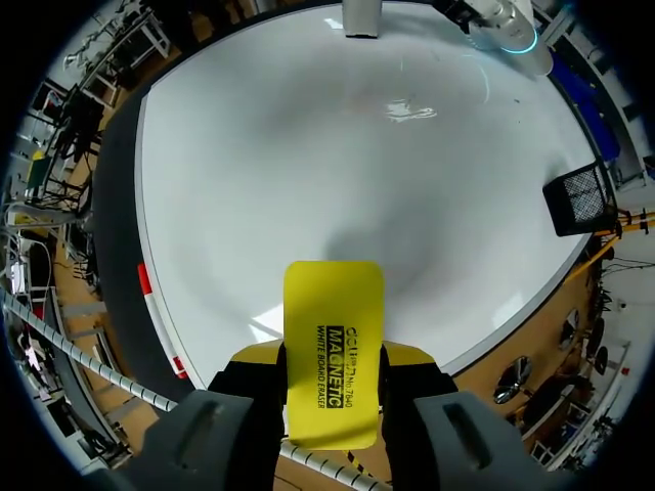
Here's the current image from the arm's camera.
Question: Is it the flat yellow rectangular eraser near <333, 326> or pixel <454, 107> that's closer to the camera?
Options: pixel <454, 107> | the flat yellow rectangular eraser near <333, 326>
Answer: the flat yellow rectangular eraser near <333, 326>

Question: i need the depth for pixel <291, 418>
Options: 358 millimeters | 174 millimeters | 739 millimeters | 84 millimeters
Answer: 84 millimeters

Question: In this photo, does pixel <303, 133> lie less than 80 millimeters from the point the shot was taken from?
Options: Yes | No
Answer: No

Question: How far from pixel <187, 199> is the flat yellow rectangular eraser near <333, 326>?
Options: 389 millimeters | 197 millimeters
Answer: 197 millimeters

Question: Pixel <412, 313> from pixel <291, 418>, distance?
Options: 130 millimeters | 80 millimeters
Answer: 130 millimeters

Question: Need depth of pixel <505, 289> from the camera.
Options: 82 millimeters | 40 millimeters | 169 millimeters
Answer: 169 millimeters

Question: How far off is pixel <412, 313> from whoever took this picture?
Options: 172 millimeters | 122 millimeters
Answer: 172 millimeters

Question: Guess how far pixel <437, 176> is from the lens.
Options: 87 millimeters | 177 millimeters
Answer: 177 millimeters

